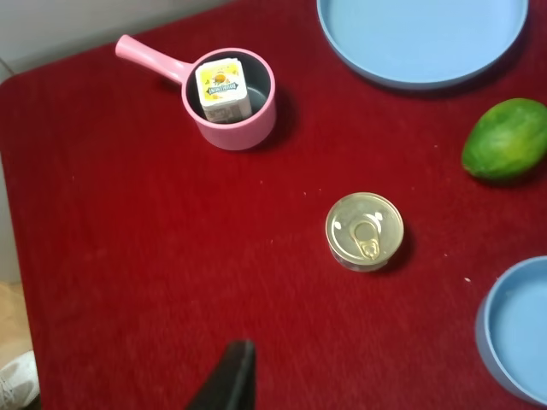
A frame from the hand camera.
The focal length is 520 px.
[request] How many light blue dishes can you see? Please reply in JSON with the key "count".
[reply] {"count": 2}
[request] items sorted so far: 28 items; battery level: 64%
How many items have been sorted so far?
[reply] So far, 28 items have been sorted.
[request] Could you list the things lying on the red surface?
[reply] There is a pink pan with a small box in it, a can with a pull tab, a green fruit and two light blue dishes.
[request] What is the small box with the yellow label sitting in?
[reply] In the pink pan
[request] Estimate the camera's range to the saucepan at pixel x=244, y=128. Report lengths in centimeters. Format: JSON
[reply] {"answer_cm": 47.5}
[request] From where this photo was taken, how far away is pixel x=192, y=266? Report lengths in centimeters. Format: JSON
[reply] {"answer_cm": 47.8}
